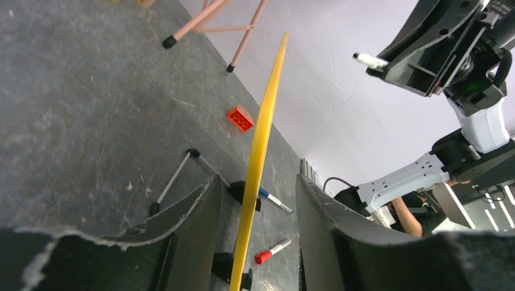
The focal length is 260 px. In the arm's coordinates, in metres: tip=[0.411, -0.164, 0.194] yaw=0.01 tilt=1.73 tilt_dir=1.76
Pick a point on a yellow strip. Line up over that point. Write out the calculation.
Yellow strip: at (263, 125)
Where the gripper would land: (91, 284)
Offset right in the image ~ -0.026 m (as if seen from straight overhead; perspective puts the point's pixel right of the landing spot)
Offset up in the image ~ -0.002 m
Image right, in the arm's axes = (cos(yaw), sin(yaw)) = (cos(0.01), sin(0.01)) = (1.000, 0.010)
Image up, in the arm's axes = (-sin(yaw), cos(yaw)) = (-0.010, 1.000)
Move = offset right * image right + offset up * image up = -0.026 * (1.000, 0.010) + (-0.002) * (-0.010, 1.000) = (-0.026, -0.002) m
Target = tip + move = (0.411, -0.164) + (-0.026, -0.002) = (0.385, -0.166) m
Length of the move = sqrt((-0.026)**2 + (-0.002)**2) = 0.026 m
Lined up already (within 0.02 m)? 0.026 >= 0.02, so no
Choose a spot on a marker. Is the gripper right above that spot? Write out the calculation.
Marker: at (265, 254)
Where the gripper would land: (91, 284)
Offset right in the image ~ 0.238 m
Offset up in the image ~ 0.135 m
Image right, in the arm's axes = (cos(yaw), sin(yaw)) = (cos(0.01), sin(0.01)) = (1.000, 0.010)
Image up, in the arm's axes = (-sin(yaw), cos(yaw)) = (-0.010, 1.000)
Move = offset right * image right + offset up * image up = 0.238 * (1.000, 0.010) + 0.135 * (-0.010, 1.000) = (0.237, 0.137) m
Target = tip + move = (0.411, -0.164) + (0.237, 0.137) = (0.648, -0.027) m
Length of the move = sqrt(0.237**2 + 0.137**2) = 0.274 m
Lined up (within 0.02 m)? 0.274 >= 0.02, so no
